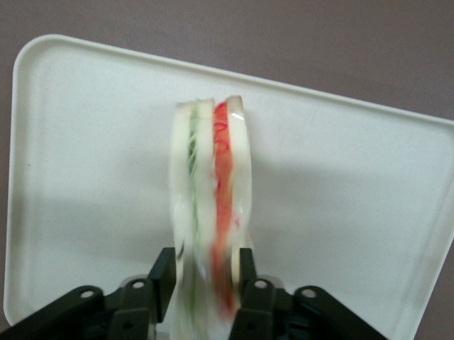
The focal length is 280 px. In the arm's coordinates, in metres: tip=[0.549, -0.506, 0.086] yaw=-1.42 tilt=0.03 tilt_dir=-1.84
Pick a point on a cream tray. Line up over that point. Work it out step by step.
Cream tray: pixel (85, 142)
Going straight down, the gripper lands at: (208, 261)
Error right in the image ≈ -0.101 m
Error up in the image ≈ 0.068 m
Image right, in the arm's axes = (cos(yaw), sin(yaw)) = (cos(-1.42), sin(-1.42)) = (0.150, -0.989)
Image up, in the arm's axes = (-sin(yaw), cos(yaw)) = (0.989, 0.150)
Move = error right · image right + error up · image up = -0.101 · (0.150, -0.989) + 0.068 · (0.989, 0.150) = (0.052, 0.110) m
New position = tip + move = (0.549, -0.506) + (0.052, 0.110) = (0.601, -0.396) m
Length of the move = √(0.052² + 0.110²) = 0.122 m
Lined up before the move (within 0.02 m)? 0.122 ≥ 0.02, so no
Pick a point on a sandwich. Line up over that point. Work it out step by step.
Sandwich: pixel (213, 184)
Going straight down, the gripper lands at: (208, 261)
Error right in the image ≈ 0.004 m
Error up in the image ≈ 0.046 m
Image right, in the arm's axes = (cos(yaw), sin(yaw)) = (cos(-1.42), sin(-1.42)) = (0.150, -0.989)
Image up, in the arm's axes = (-sin(yaw), cos(yaw)) = (0.989, 0.150)
Move = error right · image right + error up · image up = 0.004 · (0.150, -0.989) + 0.046 · (0.989, 0.150) = (0.046, 0.003) m
New position = tip + move = (0.549, -0.506) + (0.046, 0.003) = (0.595, -0.503) m
Length of the move = √(0.046² + 0.003²) = 0.046 m
Lined up before the move (within 0.02 m)? 0.046 ≥ 0.02, so no
